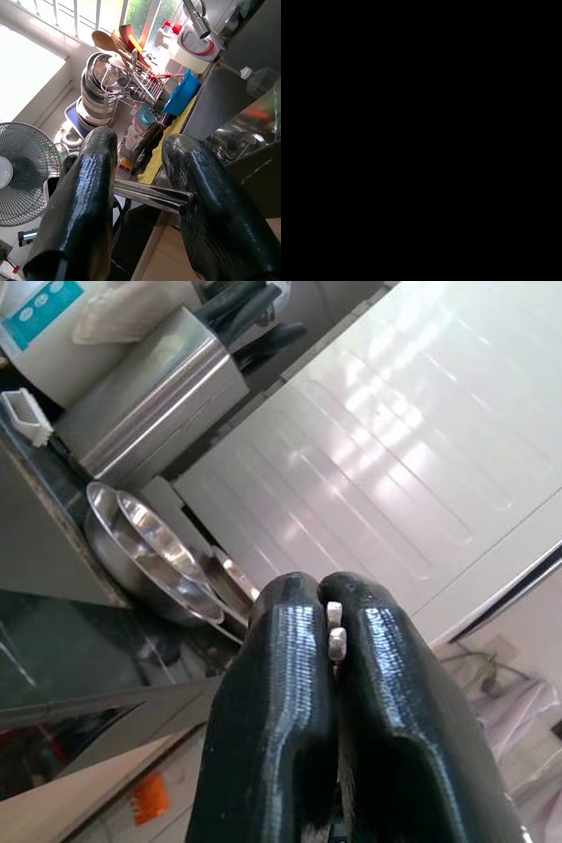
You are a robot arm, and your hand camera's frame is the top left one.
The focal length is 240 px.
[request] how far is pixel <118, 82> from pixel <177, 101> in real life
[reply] 272 millimeters
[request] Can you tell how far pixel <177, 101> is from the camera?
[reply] 703 millimeters
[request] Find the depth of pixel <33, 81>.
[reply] 879 millimeters
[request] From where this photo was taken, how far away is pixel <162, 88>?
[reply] 896 millimeters
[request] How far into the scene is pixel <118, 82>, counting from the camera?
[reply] 864 millimeters
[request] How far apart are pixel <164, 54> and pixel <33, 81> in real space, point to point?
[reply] 510 millimeters
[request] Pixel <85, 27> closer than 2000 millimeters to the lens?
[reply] yes
